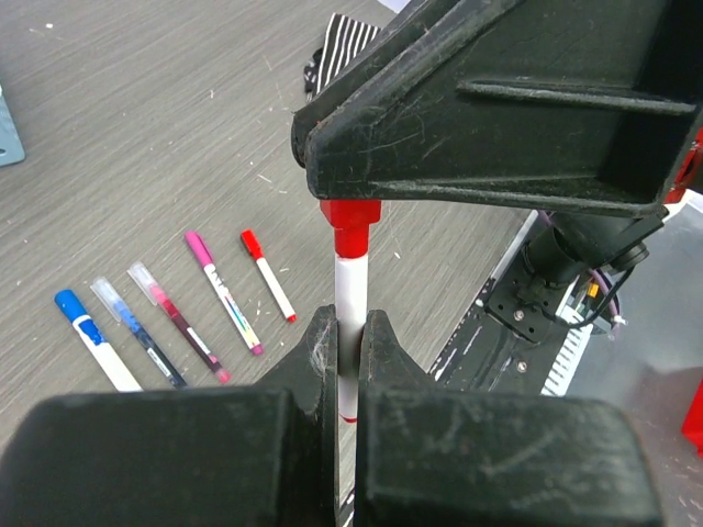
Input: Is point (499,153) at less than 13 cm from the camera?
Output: yes
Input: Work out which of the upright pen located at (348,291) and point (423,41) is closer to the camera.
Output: point (423,41)
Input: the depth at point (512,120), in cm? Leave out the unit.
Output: 9.2
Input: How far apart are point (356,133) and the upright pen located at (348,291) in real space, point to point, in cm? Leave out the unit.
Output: 4.7
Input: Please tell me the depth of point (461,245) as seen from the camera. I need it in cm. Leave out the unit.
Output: 49.7
